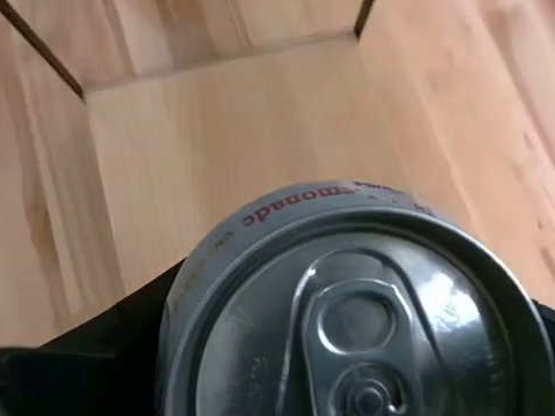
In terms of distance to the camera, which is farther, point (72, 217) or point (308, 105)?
point (72, 217)

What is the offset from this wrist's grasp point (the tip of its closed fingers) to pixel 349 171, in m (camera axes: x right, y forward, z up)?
(0.035, 0.146, 0.043)

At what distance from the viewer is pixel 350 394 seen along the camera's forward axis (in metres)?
0.064

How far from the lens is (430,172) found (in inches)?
11.93

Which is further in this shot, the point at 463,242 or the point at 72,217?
the point at 72,217

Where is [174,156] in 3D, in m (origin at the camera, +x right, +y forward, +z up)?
(-0.068, 0.251, 0.034)

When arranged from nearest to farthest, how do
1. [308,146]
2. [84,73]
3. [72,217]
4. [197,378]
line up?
[197,378], [308,146], [72,217], [84,73]

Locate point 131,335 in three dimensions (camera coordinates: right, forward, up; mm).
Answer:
(-24, 63, -21)

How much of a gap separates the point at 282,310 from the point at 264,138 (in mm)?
202

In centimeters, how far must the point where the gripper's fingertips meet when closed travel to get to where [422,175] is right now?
22.5

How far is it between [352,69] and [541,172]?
18.6 centimetres

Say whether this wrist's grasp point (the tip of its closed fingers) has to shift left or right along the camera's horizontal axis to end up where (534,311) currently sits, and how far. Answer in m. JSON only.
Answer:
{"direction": "right", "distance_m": 0.031}

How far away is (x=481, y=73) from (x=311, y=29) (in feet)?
0.510

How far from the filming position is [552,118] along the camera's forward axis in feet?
1.044

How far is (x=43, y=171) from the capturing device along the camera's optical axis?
0.957 feet

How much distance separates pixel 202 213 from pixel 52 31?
0.220 meters

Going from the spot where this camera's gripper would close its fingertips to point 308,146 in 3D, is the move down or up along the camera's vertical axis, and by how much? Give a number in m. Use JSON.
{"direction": "up", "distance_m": 0.061}

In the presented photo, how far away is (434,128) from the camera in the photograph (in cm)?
31.2

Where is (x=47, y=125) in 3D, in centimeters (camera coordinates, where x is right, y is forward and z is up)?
(-18.2, 30.0, 6.5)

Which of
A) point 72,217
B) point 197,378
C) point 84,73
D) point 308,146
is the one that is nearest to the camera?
point 197,378

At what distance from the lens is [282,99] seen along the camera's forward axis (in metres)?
0.263

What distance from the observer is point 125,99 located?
25.8 cm

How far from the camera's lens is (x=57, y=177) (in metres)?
0.291

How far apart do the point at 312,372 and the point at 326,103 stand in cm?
22.6

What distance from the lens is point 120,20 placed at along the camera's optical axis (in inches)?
12.68
